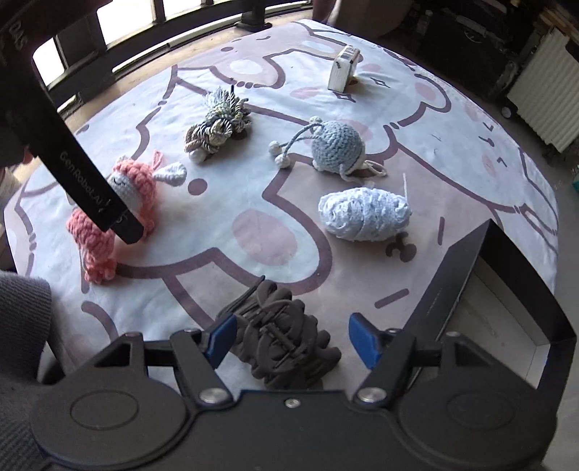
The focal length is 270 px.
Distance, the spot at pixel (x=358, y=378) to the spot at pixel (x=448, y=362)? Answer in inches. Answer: 5.9 inches
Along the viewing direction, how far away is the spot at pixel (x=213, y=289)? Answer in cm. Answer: 21.6 centimetres
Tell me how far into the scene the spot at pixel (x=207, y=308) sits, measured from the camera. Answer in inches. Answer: 8.2 inches
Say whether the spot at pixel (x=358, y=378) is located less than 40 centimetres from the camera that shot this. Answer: Yes
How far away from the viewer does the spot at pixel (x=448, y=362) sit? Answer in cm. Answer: 6.8 centimetres
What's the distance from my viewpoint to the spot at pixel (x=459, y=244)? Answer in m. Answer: 0.233 metres
